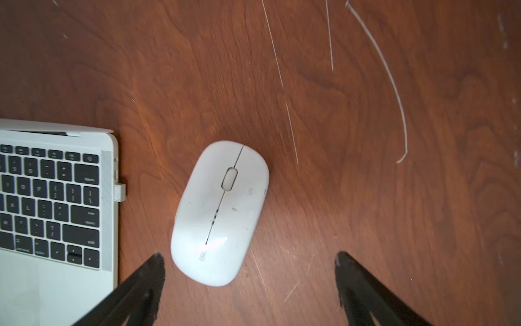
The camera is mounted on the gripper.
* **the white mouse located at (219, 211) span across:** 6 cm
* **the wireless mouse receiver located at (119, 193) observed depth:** 17 cm
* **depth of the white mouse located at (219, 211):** 13 cm
